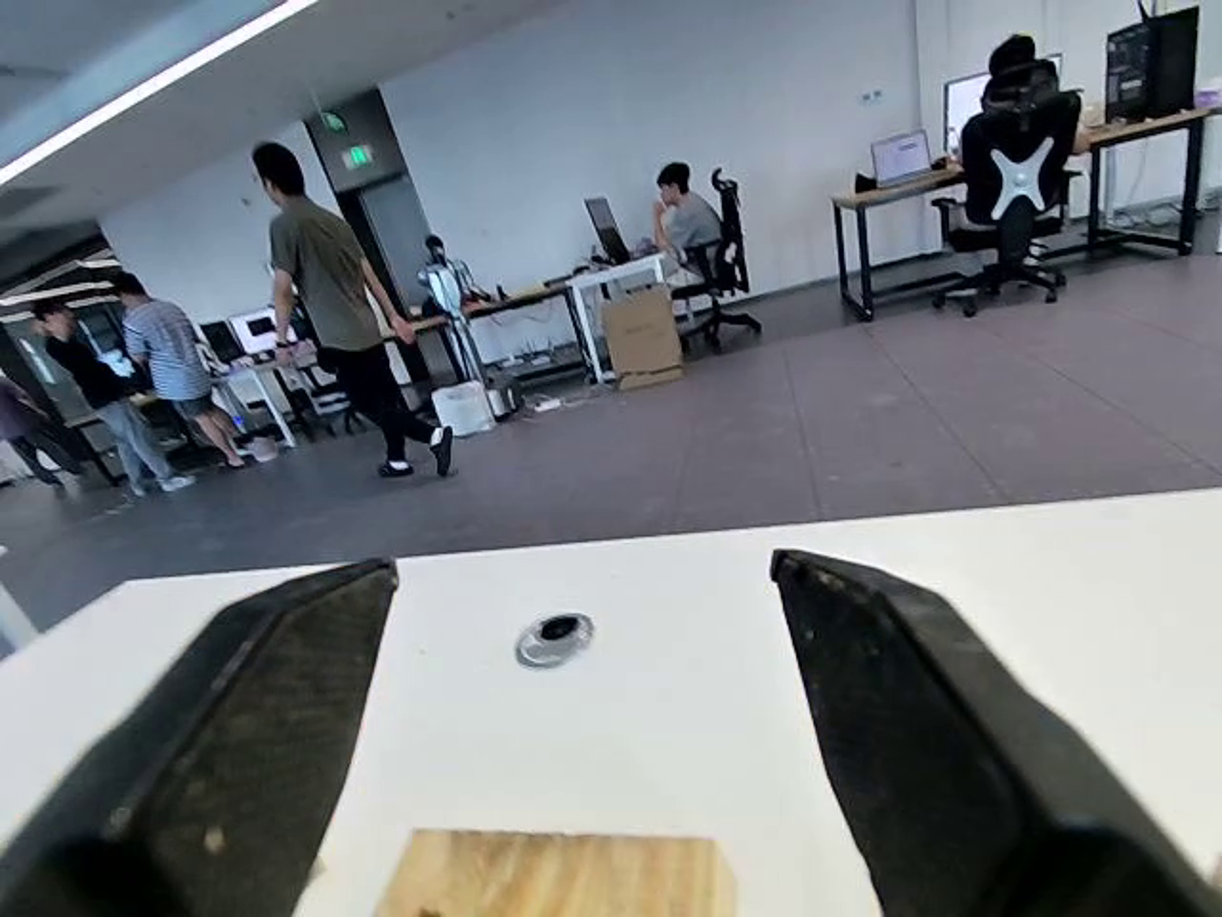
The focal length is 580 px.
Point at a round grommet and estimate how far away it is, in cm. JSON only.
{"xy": [554, 639], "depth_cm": 36.9}
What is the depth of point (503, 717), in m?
0.33
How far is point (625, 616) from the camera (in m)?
0.37
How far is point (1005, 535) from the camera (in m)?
0.34
